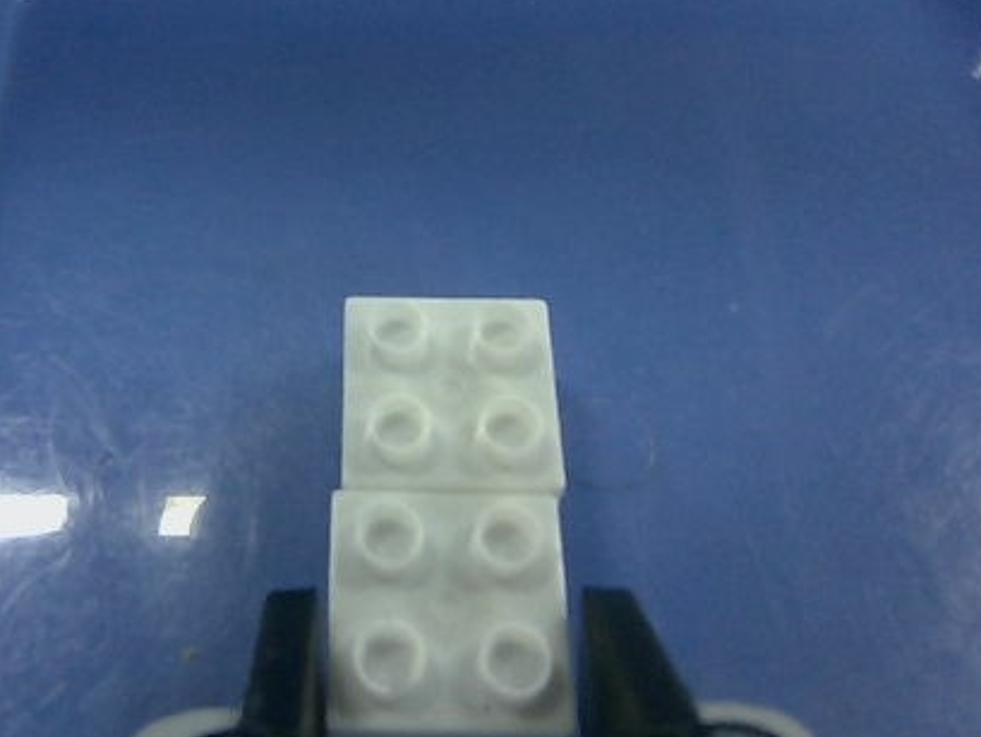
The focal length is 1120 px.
**Question:** What tool-frame translation puts the tip on the tray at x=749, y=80 (centimetres)? No need to be exact. Say it as you would aloud.
**Answer:** seven centimetres right, nine centimetres up, eight centimetres forward

